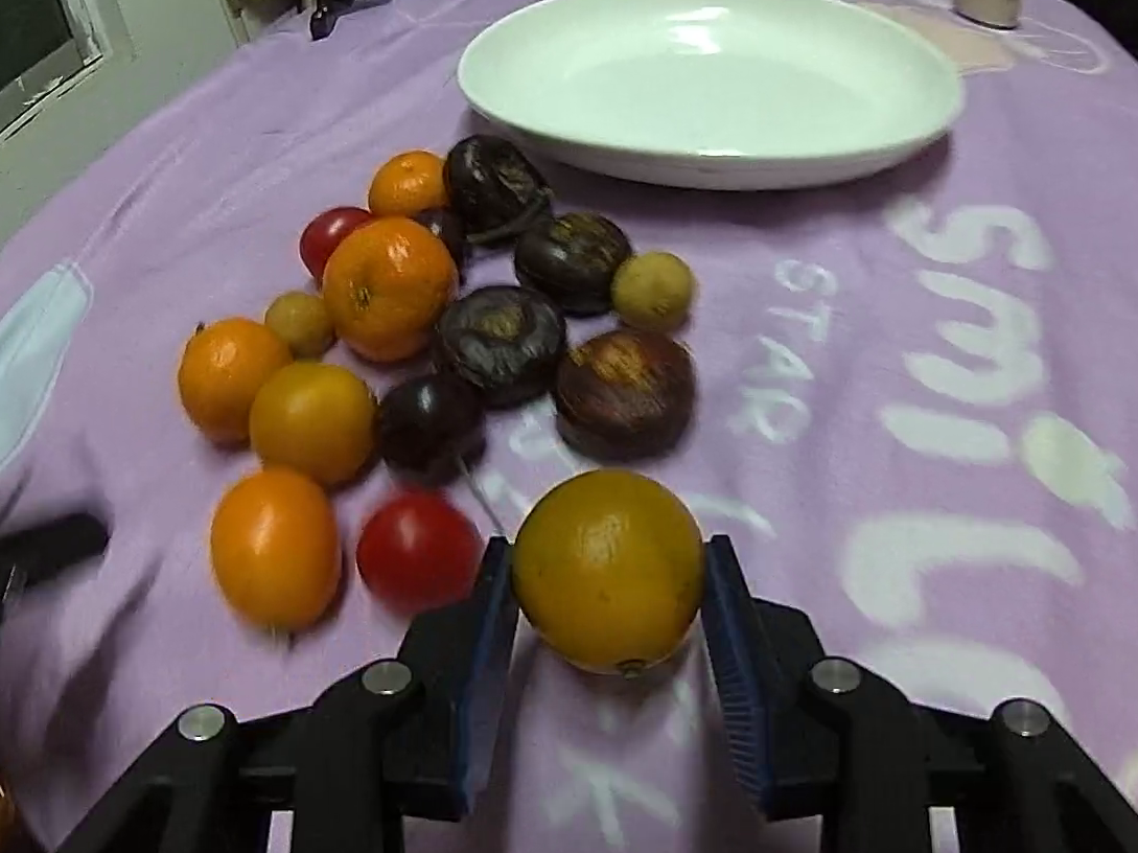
How much is the width of the round yellow-orange citrus fruit? A rough figure will do.
~33 millimeters
Report the depth value at the oval white plate. A rough figure will do.
~287 millimeters
What distance separates the round yellow-orange citrus fruit from the camera? A rough figure will do.
~102 millimeters
